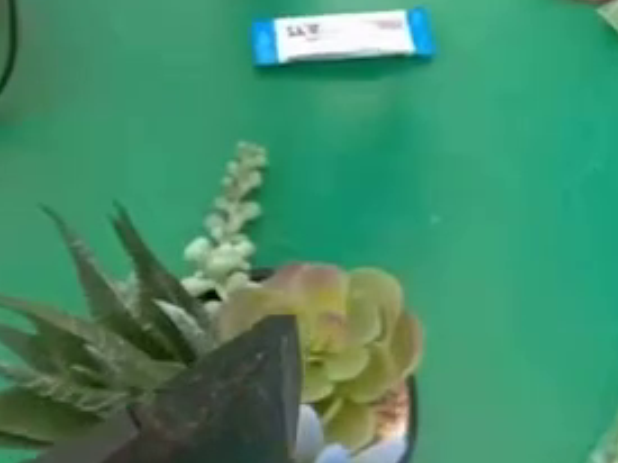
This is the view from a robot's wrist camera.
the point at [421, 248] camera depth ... 33.6 centimeters
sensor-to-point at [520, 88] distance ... 38.4 centimeters
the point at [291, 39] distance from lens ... 39.7 centimeters
